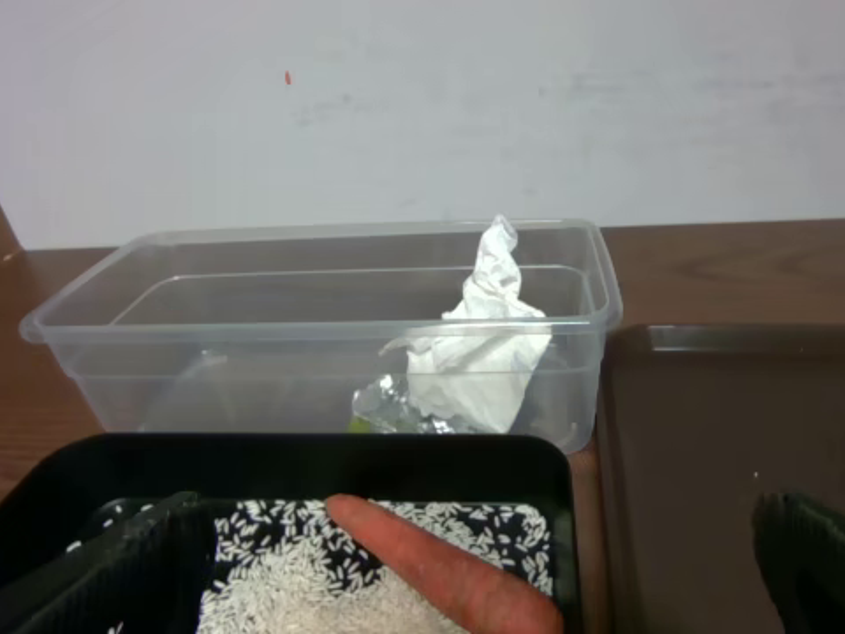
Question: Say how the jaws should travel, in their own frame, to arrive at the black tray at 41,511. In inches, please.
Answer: Left by 8.8 inches, down by 5.6 inches, forward by 5.6 inches

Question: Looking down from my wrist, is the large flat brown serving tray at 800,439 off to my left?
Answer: No

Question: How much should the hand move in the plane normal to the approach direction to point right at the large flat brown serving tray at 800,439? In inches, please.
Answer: Right by 7.2 inches, down by 5.5 inches

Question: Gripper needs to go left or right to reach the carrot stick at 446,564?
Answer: Left

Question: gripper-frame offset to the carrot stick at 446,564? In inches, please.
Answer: Left by 0.7 inches, down by 5.2 inches, forward by 4.1 inches

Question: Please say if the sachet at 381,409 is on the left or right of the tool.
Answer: Left

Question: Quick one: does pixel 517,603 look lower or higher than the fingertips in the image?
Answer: Lower

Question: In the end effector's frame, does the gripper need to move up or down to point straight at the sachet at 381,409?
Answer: Down

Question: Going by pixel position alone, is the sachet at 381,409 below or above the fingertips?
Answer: Above

